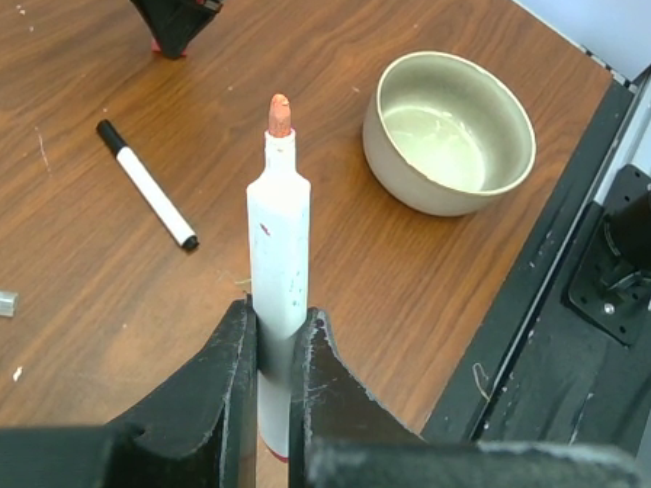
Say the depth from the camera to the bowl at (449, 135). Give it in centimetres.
Around 52.5cm

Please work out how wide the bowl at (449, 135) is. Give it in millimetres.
Around 141mm

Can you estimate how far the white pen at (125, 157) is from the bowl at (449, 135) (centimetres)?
Around 28.8cm

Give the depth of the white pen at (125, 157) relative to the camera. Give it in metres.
Around 0.418m

